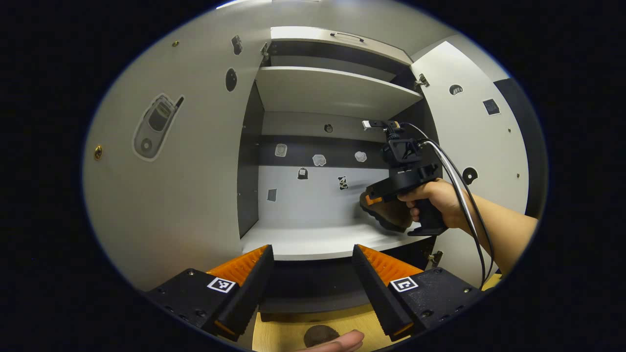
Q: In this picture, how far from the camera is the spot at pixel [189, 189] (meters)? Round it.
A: 0.11 m
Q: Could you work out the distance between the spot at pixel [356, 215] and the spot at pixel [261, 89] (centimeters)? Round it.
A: 57 cm
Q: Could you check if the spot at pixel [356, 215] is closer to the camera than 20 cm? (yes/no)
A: no
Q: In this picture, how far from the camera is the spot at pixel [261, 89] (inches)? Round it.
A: 14 in
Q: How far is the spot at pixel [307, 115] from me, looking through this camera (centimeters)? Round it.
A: 53 cm
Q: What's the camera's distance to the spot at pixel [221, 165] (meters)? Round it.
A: 0.18 m
